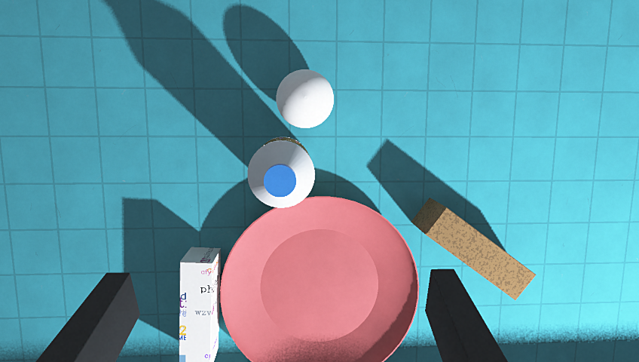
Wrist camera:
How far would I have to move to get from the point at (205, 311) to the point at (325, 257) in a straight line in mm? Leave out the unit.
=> 161
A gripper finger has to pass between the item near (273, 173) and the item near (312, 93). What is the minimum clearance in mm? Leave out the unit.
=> 16
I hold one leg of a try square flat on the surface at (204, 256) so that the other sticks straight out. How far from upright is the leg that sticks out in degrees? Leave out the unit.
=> 90
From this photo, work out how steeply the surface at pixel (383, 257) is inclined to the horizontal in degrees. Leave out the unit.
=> 21
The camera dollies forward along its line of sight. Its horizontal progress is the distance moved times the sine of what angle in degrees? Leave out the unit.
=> 9
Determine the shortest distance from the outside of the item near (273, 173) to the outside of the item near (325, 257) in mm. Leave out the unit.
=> 9
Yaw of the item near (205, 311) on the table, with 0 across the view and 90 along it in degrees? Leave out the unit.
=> 87
